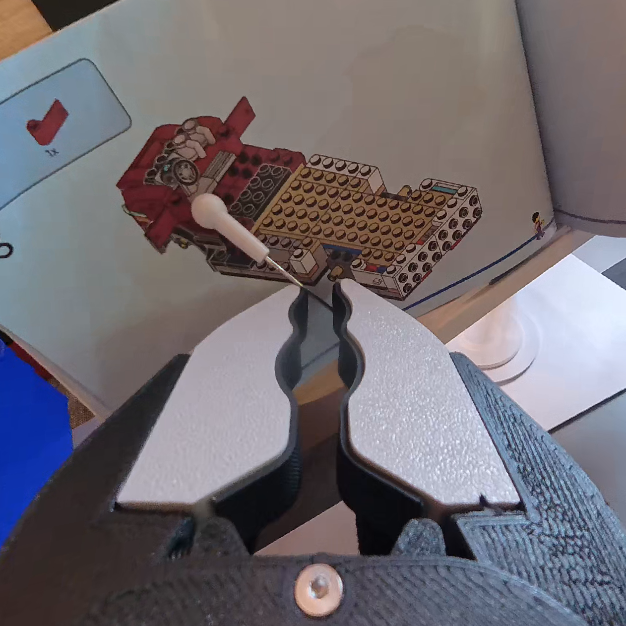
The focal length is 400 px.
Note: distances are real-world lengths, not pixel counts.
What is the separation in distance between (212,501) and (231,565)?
13 mm

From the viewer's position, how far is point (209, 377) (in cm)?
8.9

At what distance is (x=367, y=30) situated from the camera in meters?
0.115

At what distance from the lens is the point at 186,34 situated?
0.342 ft

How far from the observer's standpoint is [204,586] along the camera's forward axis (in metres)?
0.050

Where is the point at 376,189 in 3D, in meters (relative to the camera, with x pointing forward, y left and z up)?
(0.133, -0.022, 0.041)

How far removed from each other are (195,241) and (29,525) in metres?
0.083

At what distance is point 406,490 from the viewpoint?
65 mm

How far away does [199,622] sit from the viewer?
0.047m

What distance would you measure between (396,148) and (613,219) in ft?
0.274

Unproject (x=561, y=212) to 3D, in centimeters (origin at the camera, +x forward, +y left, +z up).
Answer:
(15.4, -9.7, 3.9)

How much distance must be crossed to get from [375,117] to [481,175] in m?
0.045

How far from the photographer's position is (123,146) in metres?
0.109

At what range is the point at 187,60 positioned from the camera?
10.6 centimetres

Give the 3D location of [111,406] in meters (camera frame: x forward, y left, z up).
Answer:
(0.134, 0.066, -0.031)

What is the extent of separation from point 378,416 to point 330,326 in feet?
0.233

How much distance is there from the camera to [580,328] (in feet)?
0.985
